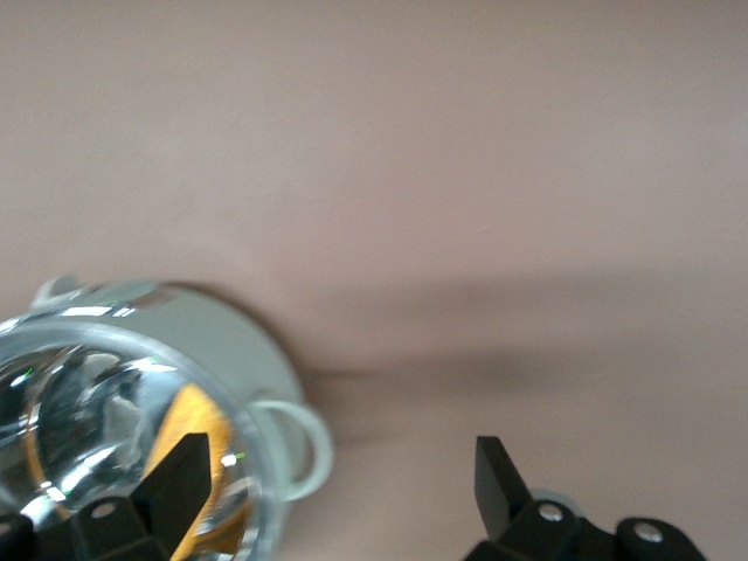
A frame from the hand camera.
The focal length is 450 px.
the lid left-right offset from the gripper axis - 213 millimeters left
forward TCP travel left to the lid - 199 millimeters
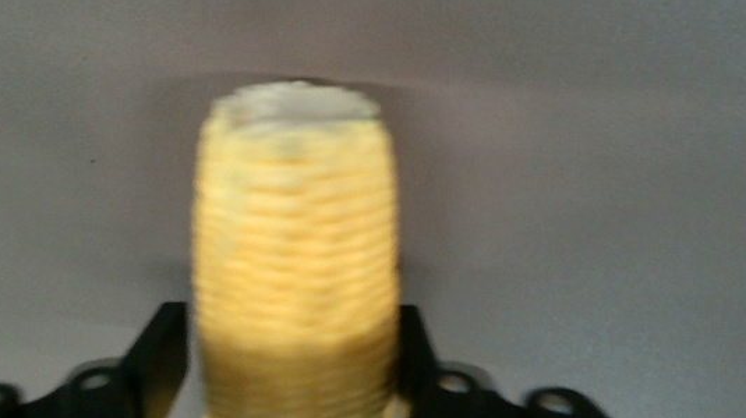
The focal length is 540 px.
the yellow corn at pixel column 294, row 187 left-right offset from the gripper axis - 4 millimeters right
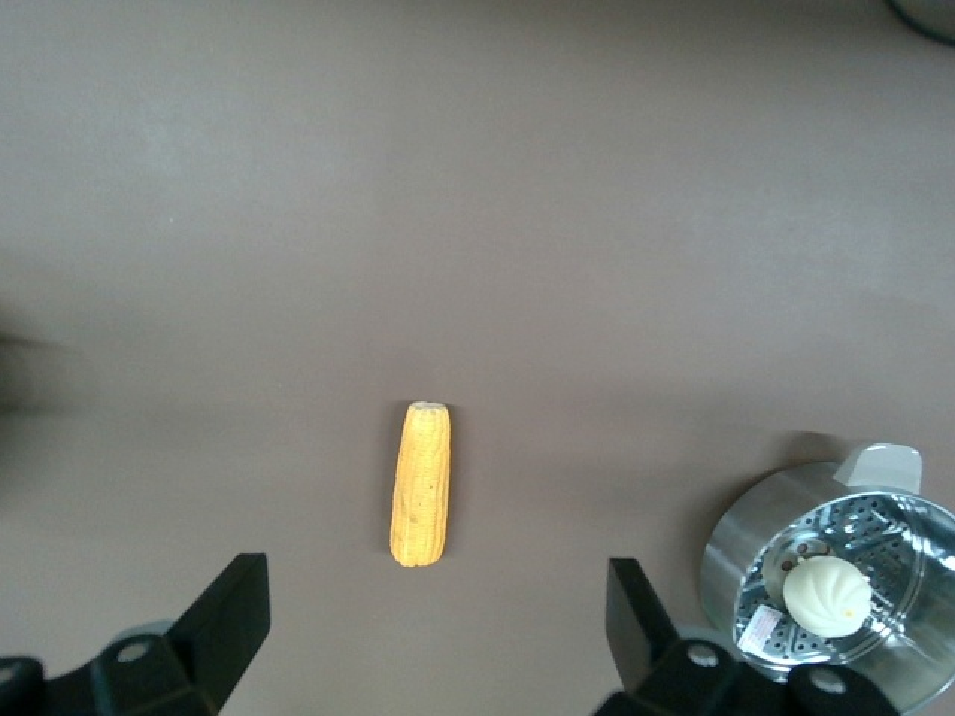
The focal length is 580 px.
the yellow corn left-right offset from the gripper axis - 37 millimeters left
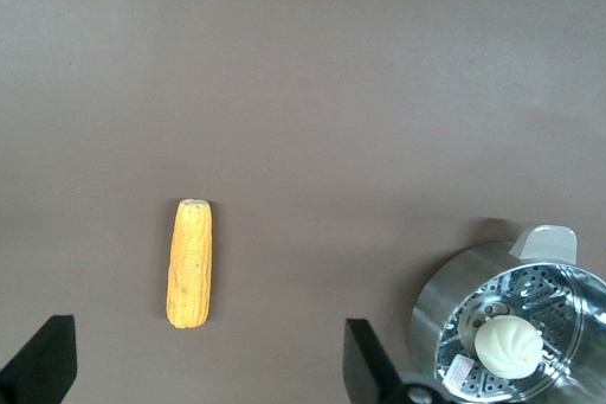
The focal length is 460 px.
the yellow corn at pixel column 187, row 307 left-right offset from the gripper axis - 52 millimeters left
